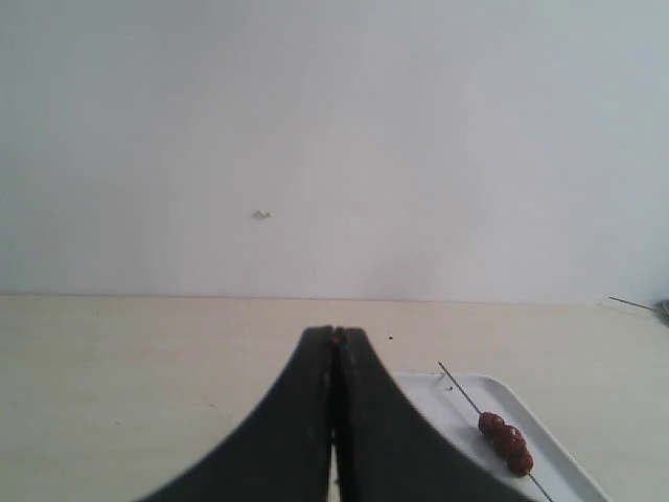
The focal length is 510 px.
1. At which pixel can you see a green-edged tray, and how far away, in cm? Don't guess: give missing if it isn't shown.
missing
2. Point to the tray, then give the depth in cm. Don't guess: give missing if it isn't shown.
<438, 402>, 55.5 cm
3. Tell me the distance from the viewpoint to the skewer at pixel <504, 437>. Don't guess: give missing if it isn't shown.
48.6 cm.
